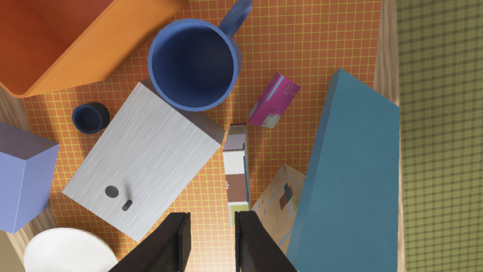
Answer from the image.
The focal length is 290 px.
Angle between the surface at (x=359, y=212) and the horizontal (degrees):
53 degrees
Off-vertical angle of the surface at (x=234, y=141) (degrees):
0 degrees
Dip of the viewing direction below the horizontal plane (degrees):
73 degrees
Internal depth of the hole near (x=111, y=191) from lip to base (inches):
0.4 inches
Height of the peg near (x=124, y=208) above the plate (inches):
0.5 inches
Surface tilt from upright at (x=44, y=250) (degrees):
51 degrees
